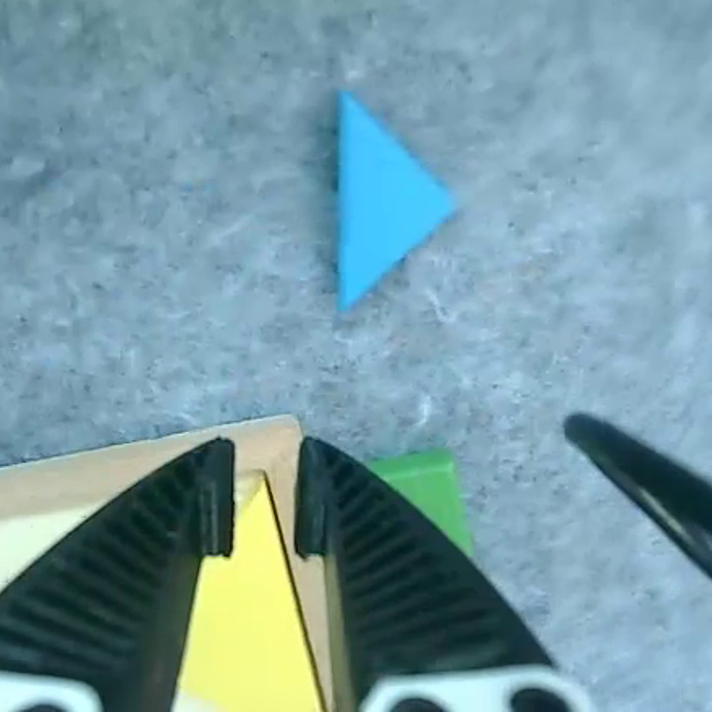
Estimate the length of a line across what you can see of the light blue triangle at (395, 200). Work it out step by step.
Physical size ≈ 2.3 cm
Endpoints: (339, 200), (452, 200)
Apparent size = 452 - 339 = 113 px
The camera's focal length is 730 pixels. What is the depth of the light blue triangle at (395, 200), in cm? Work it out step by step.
Distance from the camera = focal length * physical size / apparent size = 730 * 2.3 / 113 = 14.9 cm
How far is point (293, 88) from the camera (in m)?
0.15
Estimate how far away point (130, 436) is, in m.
0.19
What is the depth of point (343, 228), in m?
0.15
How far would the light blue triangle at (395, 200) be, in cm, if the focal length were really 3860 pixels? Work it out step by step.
Distance from the camera = focal length * physical size / apparent size = 3860 * 2.3 / 113 = 78.6 cm
